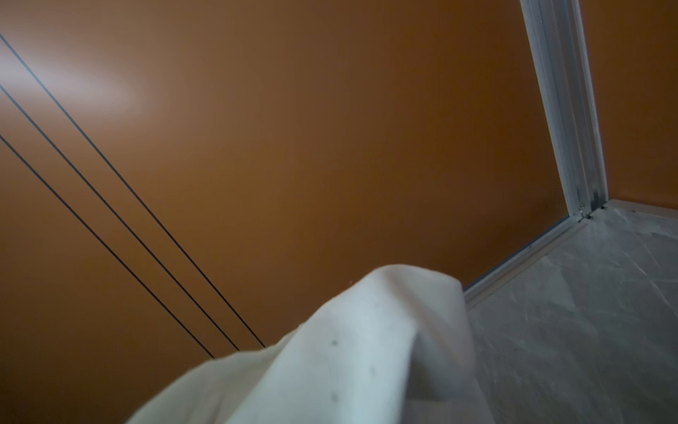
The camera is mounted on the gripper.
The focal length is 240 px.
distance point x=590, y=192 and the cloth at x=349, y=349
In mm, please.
around 588 mm
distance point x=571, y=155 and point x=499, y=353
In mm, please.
around 350 mm
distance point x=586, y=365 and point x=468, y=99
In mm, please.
around 347 mm
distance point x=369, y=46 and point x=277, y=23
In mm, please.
around 125 mm
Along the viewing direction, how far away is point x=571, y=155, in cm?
around 41.8 cm
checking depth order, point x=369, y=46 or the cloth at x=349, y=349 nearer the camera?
the cloth at x=349, y=349
